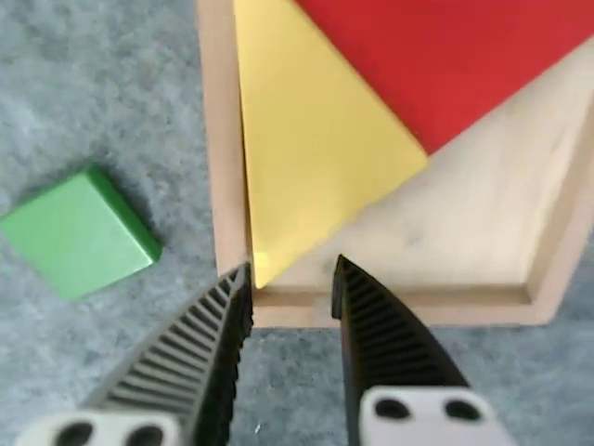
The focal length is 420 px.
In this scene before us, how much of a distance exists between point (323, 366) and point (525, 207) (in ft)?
0.316

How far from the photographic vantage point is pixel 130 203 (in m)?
0.135

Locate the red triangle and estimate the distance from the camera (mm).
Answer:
[445, 56], 102 mm

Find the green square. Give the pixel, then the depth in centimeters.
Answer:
(79, 233), 13.5 centimeters

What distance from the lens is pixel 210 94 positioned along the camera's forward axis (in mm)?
110

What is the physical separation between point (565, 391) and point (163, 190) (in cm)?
18.1

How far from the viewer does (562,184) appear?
12.5 centimetres

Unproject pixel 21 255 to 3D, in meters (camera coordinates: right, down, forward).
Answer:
(-0.095, 0.013, 0.150)

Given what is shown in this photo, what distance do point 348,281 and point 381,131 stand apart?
0.041 meters

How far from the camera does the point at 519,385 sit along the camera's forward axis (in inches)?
6.92

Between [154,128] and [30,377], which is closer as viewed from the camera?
[154,128]

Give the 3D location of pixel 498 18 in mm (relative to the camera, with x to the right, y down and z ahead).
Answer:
(48, -46, 97)

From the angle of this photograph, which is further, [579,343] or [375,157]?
[579,343]

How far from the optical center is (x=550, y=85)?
11.0 cm

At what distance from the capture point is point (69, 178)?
12.5 cm

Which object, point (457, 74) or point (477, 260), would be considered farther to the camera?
point (477, 260)

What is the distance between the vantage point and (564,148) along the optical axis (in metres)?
0.119

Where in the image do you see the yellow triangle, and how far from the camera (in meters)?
(316, 139), 0.112 meters

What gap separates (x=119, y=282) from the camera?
0.154 metres

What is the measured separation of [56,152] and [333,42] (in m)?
0.088
